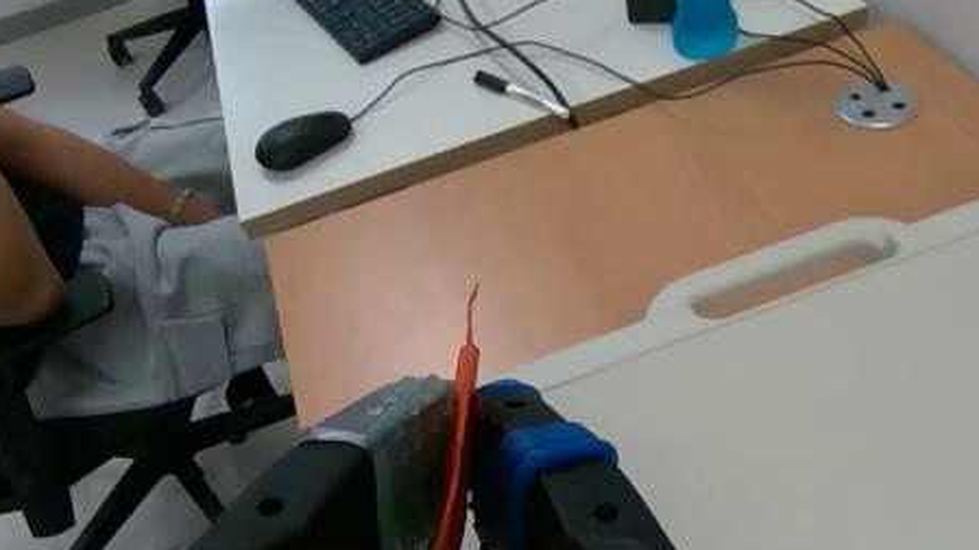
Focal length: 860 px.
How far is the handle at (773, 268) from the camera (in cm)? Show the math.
Actual size ≈ 13.3 cm
Edge pixels: (648, 310), (905, 226)
Size in pixels = √((905 − 648)² + (310 − 226)²) = 270 px
Distance = focal length × actual size / size in pixels = 860 × 13.3 / 270 = 42.4 cm
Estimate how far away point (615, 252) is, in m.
0.733
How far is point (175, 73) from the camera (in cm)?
235.1
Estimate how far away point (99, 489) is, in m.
1.501
